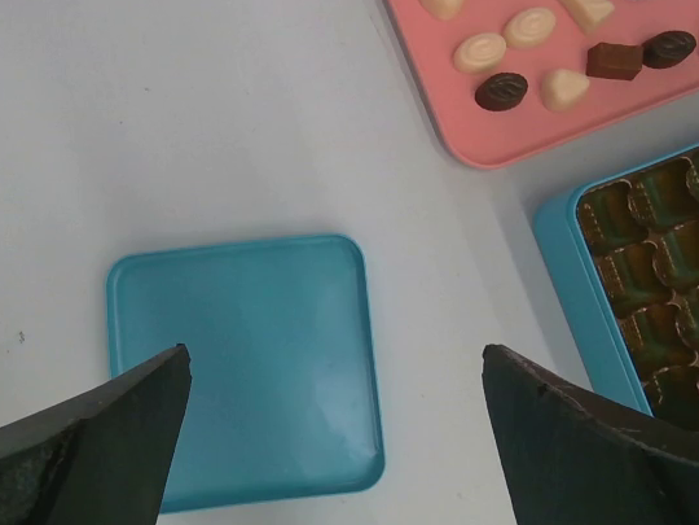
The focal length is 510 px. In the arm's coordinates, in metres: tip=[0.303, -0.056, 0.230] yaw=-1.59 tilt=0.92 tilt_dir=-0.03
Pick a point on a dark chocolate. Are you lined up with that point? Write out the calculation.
Dark chocolate: pixel (667, 49)
Where the gripper would land if lowered straight down: (334, 325)
Offset right in the image ≈ 0.242 m
Offset up in the image ≈ 0.198 m
Image right, in the arm's axes = (cos(yaw), sin(yaw)) = (cos(-1.59), sin(-1.59)) = (-0.019, -1.000)
Image up, in the arm's axes = (-sin(yaw), cos(yaw)) = (1.000, -0.019)
Move = offset right * image right + offset up * image up = 0.242 * (-0.019, -1.000) + 0.198 * (1.000, -0.019) = (0.193, -0.246) m
New position = tip + move = (0.303, -0.056) + (0.193, -0.246) = (0.496, -0.302) m
Length of the move = sqrt(0.193^2 + (-0.246)^2) = 0.313 m
Lined up (within 0.02 m)? 0.313 >= 0.02, so no
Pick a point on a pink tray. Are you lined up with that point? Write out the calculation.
Pink tray: pixel (483, 138)
Where the gripper would land if lowered straight down: (334, 325)
Offset right in the image ≈ 0.110 m
Offset up in the image ≈ 0.137 m
Image right, in the arm's axes = (cos(yaw), sin(yaw)) = (cos(-1.59), sin(-1.59)) = (-0.019, -1.000)
Image up, in the arm's axes = (-sin(yaw), cos(yaw)) = (1.000, -0.019)
Move = offset right * image right + offset up * image up = 0.110 * (-0.019, -1.000) + 0.137 * (1.000, -0.019) = (0.135, -0.113) m
New position = tip + move = (0.303, -0.056) + (0.135, -0.113) = (0.438, -0.169) m
Length of the move = sqrt(0.135^2 + (-0.113)^2) = 0.176 m
Lined up (within 0.02 m)? 0.176 >= 0.02, so no
